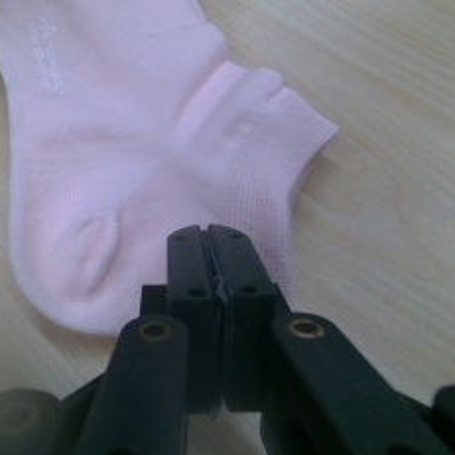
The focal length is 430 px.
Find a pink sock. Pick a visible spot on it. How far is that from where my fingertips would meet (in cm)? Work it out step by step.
Where the fingertips would meet: at (200, 261), depth ≈ 11.2 cm
Pink sock: at (166, 138), depth ≈ 12.2 cm
Ahead = object depth − fingertip depth = 12.2 − 11.2 = 1.0 cm
Right of the fingertips ≈ -0.9 cm
Down from the fingertips ≈ -3.4 cm
Total distance = √(ahead² + right² + down²) = √(1.0² + (-0.9)² + (-3.4)²) = 3.7 cm
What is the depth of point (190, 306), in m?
0.07
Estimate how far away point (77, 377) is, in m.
0.10
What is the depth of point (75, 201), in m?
0.11
